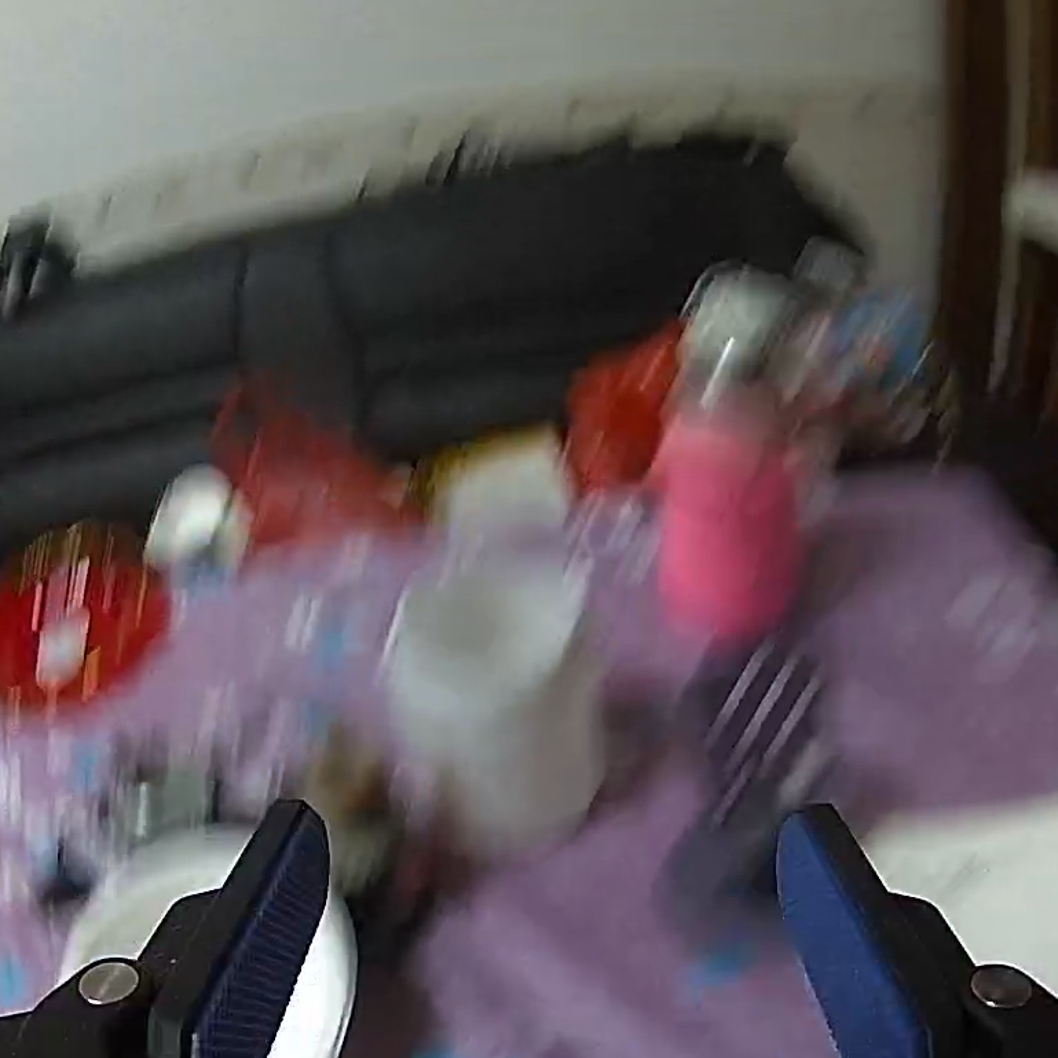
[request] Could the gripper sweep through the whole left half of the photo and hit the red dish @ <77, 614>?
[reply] yes
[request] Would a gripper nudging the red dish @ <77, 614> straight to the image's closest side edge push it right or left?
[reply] left
